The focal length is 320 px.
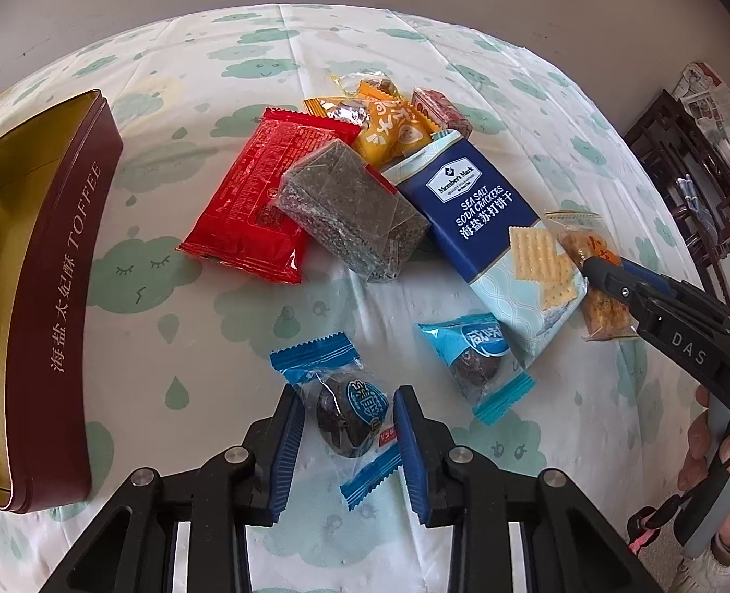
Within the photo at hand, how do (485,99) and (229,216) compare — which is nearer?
(229,216)

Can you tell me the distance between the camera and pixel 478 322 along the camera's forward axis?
0.468 ft

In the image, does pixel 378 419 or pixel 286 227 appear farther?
pixel 286 227

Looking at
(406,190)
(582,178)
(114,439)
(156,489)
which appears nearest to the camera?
(156,489)

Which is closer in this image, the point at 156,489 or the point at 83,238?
the point at 156,489

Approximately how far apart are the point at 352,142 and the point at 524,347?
0.487 ft

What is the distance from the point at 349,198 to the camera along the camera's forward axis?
0.13 m

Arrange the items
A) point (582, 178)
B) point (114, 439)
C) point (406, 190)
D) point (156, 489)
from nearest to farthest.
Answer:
point (156, 489), point (114, 439), point (406, 190), point (582, 178)

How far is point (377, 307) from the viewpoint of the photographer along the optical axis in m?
0.15

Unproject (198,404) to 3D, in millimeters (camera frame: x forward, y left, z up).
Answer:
(115, 69, -44)

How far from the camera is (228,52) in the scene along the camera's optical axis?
0.23 metres

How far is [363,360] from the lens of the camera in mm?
138

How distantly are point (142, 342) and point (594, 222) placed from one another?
0.940 feet

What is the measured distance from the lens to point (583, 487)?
0.13m

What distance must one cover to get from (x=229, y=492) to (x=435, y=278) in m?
0.13

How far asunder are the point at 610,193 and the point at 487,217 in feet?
0.83

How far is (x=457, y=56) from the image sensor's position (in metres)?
0.32

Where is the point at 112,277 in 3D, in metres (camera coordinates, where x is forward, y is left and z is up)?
(0.127, 0.128, 0.012)

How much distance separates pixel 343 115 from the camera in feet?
0.59

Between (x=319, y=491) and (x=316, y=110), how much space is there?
20.9 cm

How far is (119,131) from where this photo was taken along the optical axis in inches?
6.64

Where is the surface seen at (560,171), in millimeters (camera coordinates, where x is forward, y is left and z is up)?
(246, -184, 119)

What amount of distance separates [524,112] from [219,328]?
14.36 inches
